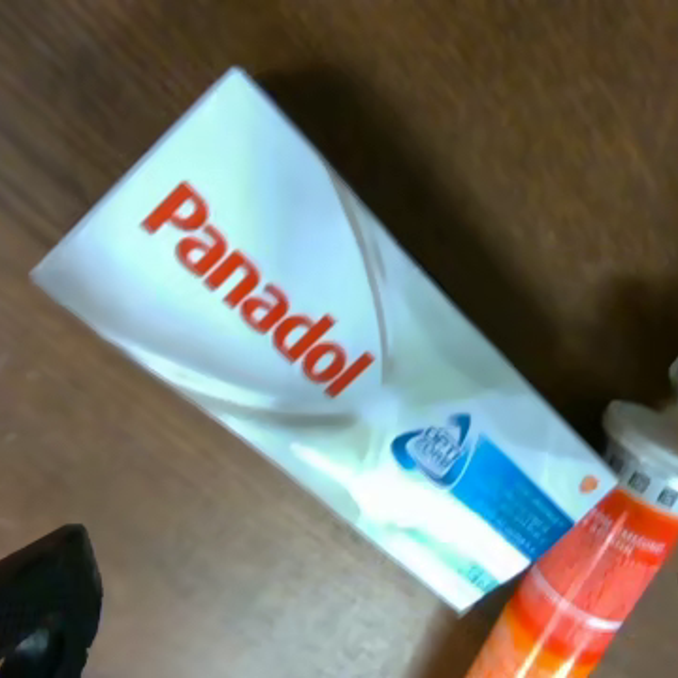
Moving the white Panadol box seen at <228, 266> away from the photo's centre by pulling: which side is the puller on, left or right? Answer: Left.
Suppose the arm on whichever side of the frame is closer handles the white Panadol box seen at <228, 266>. Is that the left-side arm? Answer: Yes.
